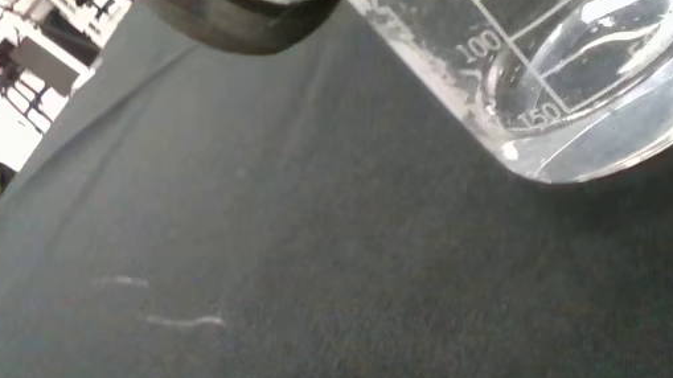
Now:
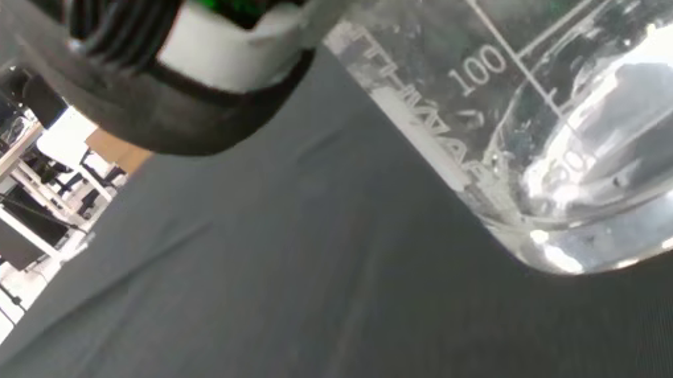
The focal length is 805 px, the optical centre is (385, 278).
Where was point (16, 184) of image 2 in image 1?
[52, 8]
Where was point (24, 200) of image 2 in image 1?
[61, 25]
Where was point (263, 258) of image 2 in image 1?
[230, 82]
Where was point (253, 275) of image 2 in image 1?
[220, 99]
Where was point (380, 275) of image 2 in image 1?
[318, 98]
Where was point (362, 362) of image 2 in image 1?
[290, 183]
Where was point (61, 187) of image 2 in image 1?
[98, 9]
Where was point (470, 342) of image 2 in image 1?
[374, 163]
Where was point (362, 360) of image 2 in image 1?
[290, 181]
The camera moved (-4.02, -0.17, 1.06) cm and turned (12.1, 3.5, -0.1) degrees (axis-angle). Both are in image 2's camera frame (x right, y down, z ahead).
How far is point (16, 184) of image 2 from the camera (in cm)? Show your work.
In image 1: (52, 8)
Lens distortion: small
Corrected for the turn = (52, 8) rotated by (-12.1, -3.5, 0.1) degrees = (10, 182)
Shift in x = 10 − 16 = -6 px, too small to triangulate
Estimated depth ≈ 550.0 cm
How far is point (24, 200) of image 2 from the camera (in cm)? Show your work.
In image 1: (61, 25)
Lens distortion: small
Corrected for the turn = (61, 25) rotated by (-12.1, -3.5, 0.1) degrees = (18, 198)
Shift in x = 18 − 24 = -6 px, too small to triangulate
Estimated depth ≈ 547.3 cm
